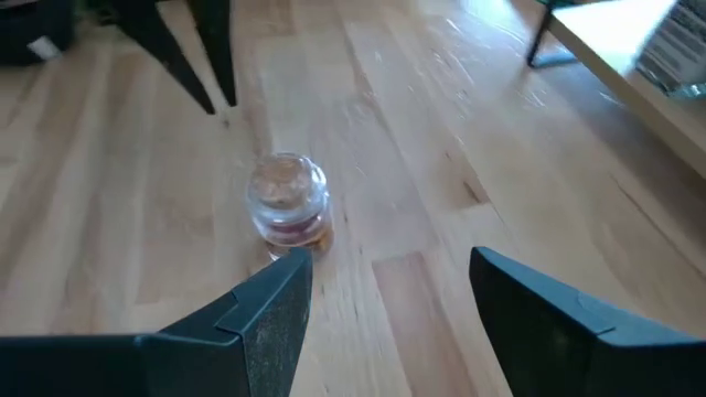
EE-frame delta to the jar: 4.3 centimetres to the left, then 0.2 centimetres up, then 6.0 centimetres forward
